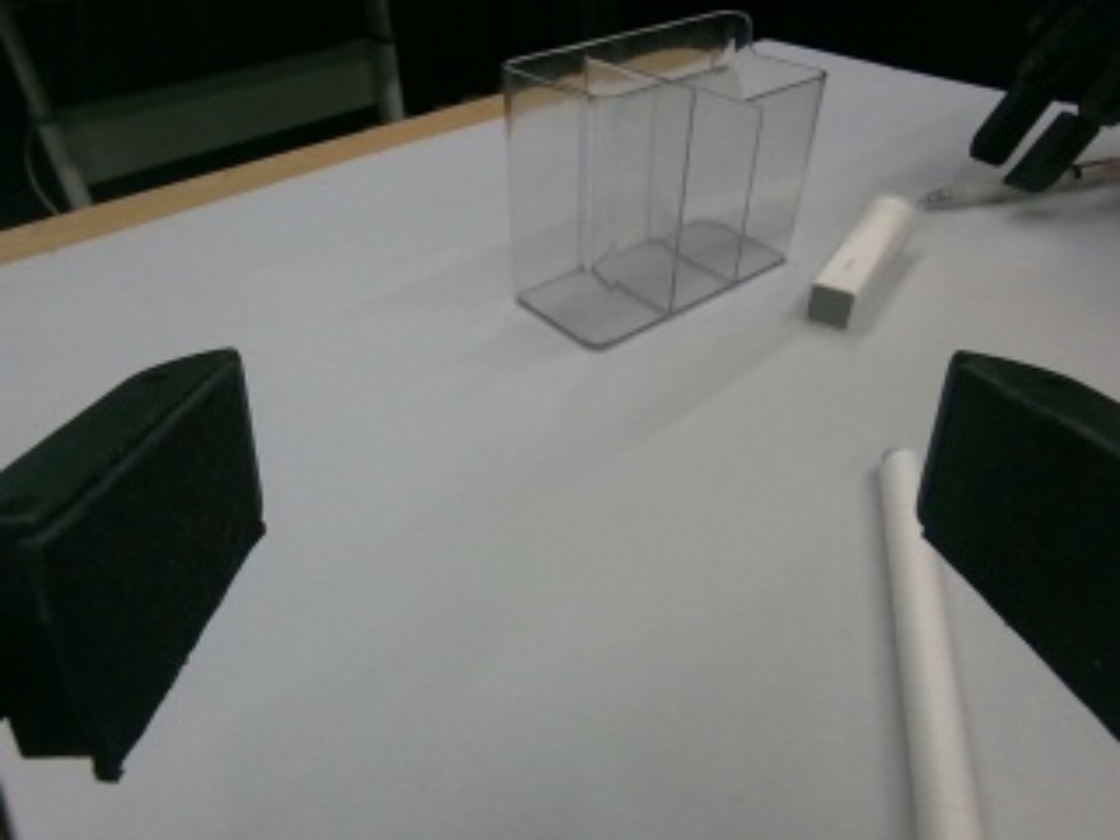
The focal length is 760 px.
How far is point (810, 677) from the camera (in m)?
0.197
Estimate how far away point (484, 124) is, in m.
0.538
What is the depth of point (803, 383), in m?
0.295
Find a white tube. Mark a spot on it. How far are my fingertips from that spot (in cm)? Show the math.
Where the fingertips would meet: pixel (569, 387), depth ~ 10.8 cm
White tube: pixel (946, 796), depth ~ 16.3 cm
Ahead = object depth - fingertip depth = 16.3 - 10.8 = 5.5 cm
Right of the fingertips ~ 8.4 cm
Down from the fingertips ~ 8.6 cm
Straight-line distance = sqrt(ahead**2 + right**2 + down**2) = sqrt(5.5**2 + 8.4**2 + 8.6**2) = 13.2 cm
